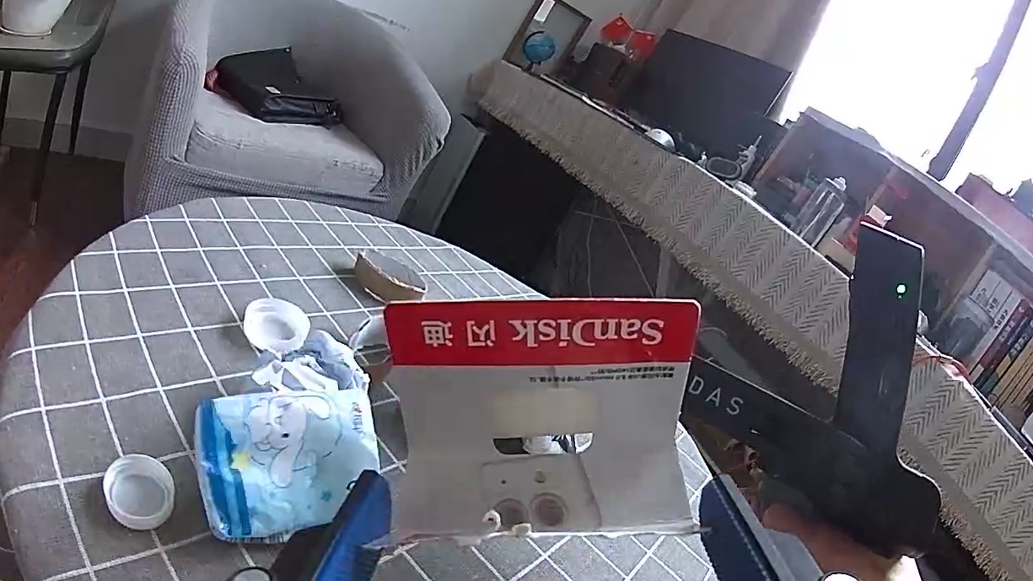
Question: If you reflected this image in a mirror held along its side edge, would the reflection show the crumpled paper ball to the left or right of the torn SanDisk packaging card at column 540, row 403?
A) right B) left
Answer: A

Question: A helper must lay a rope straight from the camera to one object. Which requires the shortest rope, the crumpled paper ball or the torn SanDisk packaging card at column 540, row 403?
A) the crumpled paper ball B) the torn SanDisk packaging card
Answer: B

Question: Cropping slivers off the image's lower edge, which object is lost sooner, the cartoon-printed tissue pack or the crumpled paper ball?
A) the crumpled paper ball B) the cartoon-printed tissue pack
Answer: B

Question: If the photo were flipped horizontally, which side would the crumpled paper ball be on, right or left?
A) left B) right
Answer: B

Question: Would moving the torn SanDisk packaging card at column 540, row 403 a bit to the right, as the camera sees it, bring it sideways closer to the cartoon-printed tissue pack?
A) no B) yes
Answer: A

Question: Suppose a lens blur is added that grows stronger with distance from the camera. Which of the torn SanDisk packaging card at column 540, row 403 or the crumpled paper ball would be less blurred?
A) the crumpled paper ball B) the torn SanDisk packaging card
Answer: B

